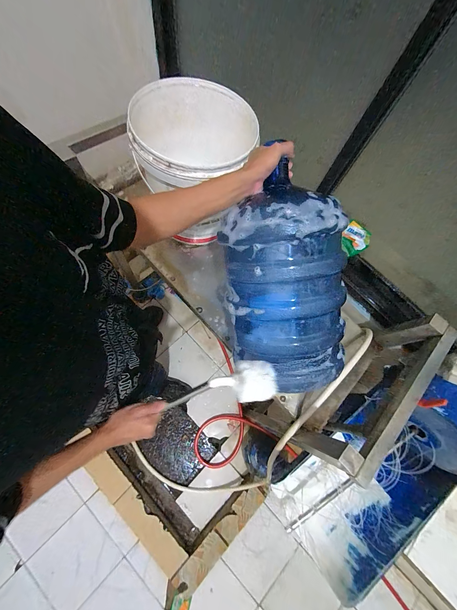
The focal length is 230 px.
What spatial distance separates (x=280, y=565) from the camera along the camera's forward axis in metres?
1.05

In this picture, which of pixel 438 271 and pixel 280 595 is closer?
pixel 438 271

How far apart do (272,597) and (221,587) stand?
0.24 metres

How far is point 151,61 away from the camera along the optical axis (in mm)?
774

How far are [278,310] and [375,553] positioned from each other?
65.2 centimetres

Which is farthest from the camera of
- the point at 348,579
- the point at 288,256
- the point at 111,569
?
the point at 111,569

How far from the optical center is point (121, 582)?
99.1cm

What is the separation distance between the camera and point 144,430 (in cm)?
44.2

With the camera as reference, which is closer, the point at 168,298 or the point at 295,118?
the point at 295,118

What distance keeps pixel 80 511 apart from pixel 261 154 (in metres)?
1.55

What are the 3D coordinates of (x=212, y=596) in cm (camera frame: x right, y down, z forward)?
(-7.0, 128.8, 103.9)

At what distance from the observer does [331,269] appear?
0.42 metres

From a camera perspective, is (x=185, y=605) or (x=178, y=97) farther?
(x=185, y=605)

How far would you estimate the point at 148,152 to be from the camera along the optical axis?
1.613 feet

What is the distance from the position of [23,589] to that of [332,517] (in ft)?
4.14

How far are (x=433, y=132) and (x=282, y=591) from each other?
5.925ft

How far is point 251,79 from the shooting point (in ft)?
2.11

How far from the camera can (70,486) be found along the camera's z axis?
1.08 m

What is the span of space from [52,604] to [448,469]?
1513mm

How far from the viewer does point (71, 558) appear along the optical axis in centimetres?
99.9

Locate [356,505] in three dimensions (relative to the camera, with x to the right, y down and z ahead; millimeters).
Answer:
(372, 582, 681)

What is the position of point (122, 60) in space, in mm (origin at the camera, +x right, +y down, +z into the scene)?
(-363, -837, 804)

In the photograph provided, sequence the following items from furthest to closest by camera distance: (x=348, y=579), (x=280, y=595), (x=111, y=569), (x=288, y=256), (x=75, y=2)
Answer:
(x=280, y=595), (x=111, y=569), (x=75, y=2), (x=348, y=579), (x=288, y=256)
